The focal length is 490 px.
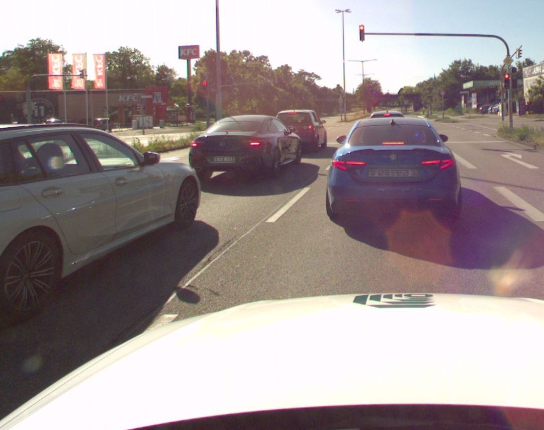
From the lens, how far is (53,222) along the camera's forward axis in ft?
14.8

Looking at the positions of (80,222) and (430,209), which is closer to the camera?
(80,222)

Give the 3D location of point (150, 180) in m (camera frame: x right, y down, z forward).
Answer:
(-1.30, -0.42, 6.03)

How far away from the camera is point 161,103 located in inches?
3254

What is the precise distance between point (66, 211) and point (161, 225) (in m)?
1.74

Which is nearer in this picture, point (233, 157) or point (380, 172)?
point (380, 172)

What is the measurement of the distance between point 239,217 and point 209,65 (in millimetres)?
69112

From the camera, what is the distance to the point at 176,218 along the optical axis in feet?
22.3

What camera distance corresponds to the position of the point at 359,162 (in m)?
6.19

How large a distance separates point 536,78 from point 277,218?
62465 millimetres

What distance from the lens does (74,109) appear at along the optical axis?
78.1 metres

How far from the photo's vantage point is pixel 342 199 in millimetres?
6251

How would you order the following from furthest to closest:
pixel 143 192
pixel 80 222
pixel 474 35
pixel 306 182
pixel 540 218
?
pixel 474 35 → pixel 306 182 → pixel 540 218 → pixel 143 192 → pixel 80 222

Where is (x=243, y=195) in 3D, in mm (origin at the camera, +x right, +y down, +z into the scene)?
(-438, -386, 9487)

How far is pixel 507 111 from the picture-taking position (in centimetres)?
5517

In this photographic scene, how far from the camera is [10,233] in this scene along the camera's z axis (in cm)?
408

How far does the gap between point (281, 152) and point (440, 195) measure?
646cm

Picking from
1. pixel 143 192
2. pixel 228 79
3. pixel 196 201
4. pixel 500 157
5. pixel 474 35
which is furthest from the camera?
pixel 228 79

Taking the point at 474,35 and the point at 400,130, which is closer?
the point at 400,130

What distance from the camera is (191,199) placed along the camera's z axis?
7179 millimetres

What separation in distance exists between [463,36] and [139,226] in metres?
22.7

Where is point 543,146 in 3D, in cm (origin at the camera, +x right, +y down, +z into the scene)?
(986, -227, 1612)

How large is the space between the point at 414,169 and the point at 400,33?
2069cm
